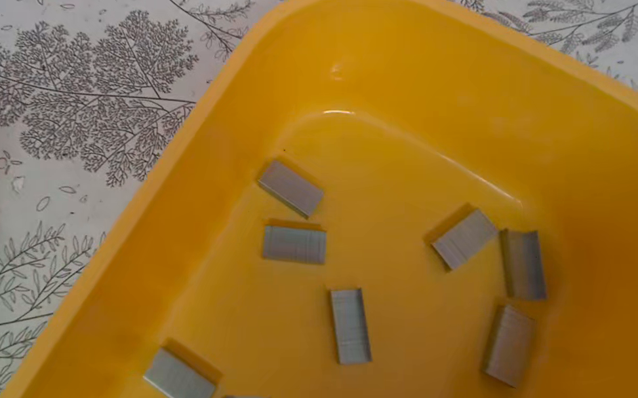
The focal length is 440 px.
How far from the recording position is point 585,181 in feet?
0.599

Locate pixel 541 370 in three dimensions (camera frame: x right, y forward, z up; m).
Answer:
(0.083, 0.188, -0.062)

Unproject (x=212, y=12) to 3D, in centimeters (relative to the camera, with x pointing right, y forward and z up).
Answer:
(-5.7, 22.4, 9.2)

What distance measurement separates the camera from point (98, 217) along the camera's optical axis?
0.186 metres

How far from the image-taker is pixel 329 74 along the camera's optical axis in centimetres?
19.0

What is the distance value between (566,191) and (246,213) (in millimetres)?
129

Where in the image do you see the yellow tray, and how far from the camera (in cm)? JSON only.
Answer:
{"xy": [378, 27], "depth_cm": 16.7}

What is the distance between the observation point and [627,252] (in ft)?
0.579

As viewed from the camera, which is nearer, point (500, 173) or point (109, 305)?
point (109, 305)

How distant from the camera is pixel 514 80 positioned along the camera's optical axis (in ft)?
0.547

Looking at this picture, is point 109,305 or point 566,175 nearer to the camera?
point 109,305

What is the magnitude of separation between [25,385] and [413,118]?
0.171 metres

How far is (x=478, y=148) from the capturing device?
20.0cm

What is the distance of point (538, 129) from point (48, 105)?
0.214 metres

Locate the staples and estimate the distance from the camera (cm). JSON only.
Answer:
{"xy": [350, 326], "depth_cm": 18.3}

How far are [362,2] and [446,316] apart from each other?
120mm

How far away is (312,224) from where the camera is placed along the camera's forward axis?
0.194 m

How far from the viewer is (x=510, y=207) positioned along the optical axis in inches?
8.14

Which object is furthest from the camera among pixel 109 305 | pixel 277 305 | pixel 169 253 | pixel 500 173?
pixel 500 173
